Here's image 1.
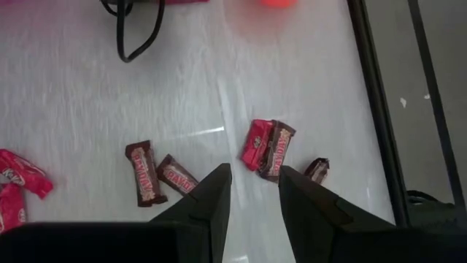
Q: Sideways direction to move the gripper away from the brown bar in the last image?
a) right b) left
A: a) right
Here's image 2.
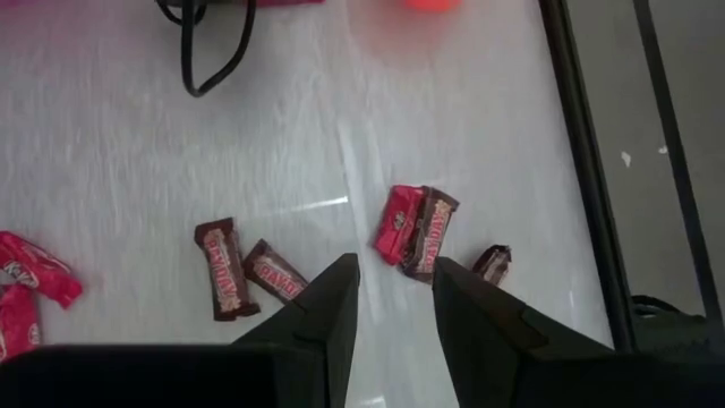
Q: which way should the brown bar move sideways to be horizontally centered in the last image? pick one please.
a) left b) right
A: b) right
